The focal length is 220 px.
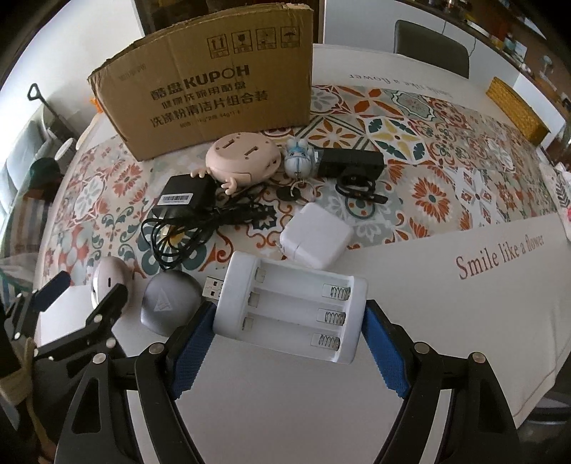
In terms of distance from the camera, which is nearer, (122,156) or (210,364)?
(210,364)

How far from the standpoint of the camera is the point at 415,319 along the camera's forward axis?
157mm

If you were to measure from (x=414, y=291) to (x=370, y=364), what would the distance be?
73 millimetres

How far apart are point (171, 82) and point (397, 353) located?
0.26m

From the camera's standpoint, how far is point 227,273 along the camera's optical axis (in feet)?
0.36

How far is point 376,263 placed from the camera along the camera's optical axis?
6.96 inches

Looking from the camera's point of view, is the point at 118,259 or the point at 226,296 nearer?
the point at 226,296

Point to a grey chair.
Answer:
(432, 46)

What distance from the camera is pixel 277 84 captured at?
17.8 cm

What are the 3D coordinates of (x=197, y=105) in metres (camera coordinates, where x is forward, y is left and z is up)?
(0.181, 0.095, 0.146)

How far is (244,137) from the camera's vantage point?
19.3 centimetres

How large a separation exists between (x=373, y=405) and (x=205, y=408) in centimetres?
13.6

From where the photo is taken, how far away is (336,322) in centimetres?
10.4

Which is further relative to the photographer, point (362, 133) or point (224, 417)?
point (362, 133)

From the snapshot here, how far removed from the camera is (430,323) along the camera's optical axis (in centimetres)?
15.5

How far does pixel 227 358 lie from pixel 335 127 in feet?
0.91

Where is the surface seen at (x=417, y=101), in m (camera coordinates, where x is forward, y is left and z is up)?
(0.288, -0.235, 0.264)

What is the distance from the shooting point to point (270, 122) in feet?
0.74
